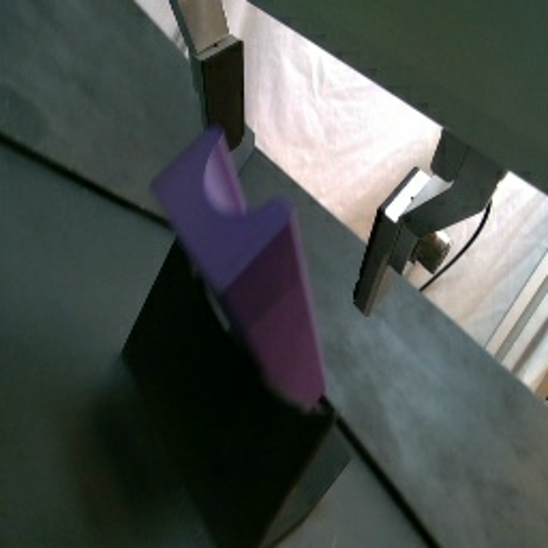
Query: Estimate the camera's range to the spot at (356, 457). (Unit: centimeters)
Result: That's 33.5 centimeters.
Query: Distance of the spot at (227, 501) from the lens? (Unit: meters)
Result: Estimated at 0.156 meters.
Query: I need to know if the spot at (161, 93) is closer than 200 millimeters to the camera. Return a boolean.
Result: False
